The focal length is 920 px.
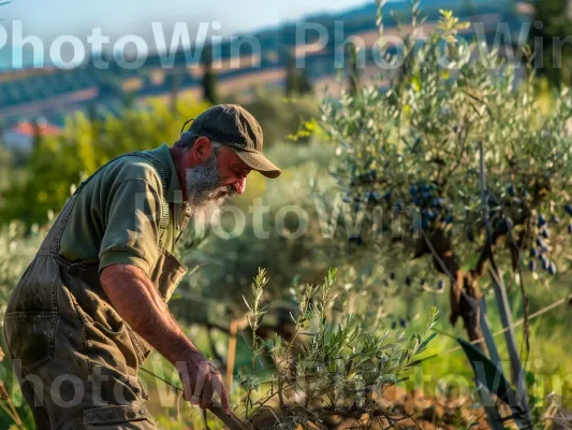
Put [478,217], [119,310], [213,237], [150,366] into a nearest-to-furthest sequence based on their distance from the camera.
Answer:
1. [119,310]
2. [478,217]
3. [150,366]
4. [213,237]

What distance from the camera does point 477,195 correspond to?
614 centimetres

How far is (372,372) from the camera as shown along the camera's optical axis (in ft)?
13.4

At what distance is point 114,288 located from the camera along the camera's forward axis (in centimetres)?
355

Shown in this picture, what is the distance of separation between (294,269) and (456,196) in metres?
8.42

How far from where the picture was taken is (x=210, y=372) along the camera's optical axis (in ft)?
11.4

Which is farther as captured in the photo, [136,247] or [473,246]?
[473,246]

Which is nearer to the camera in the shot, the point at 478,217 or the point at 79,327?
the point at 79,327

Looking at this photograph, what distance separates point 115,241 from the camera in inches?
142

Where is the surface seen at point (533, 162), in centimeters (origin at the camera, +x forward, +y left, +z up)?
(618, -165, 35)

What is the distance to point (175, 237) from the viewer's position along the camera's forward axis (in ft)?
13.9

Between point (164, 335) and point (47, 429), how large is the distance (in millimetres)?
1056

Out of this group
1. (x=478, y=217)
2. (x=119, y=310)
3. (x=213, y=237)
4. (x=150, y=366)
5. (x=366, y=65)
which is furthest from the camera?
(x=213, y=237)

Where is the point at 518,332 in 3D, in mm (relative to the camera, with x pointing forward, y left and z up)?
(9138, -2297, -1159)

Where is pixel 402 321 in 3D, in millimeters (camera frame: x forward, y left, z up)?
(6809, -861, -786)

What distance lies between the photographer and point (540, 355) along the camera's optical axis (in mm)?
9562

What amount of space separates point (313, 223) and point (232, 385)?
7.15 meters

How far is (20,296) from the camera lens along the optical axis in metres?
4.01

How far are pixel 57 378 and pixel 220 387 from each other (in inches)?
32.0

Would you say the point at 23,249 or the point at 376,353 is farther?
the point at 23,249

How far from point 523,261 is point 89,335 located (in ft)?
11.8

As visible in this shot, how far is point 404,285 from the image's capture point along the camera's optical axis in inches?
285

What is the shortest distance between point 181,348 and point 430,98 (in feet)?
10.7
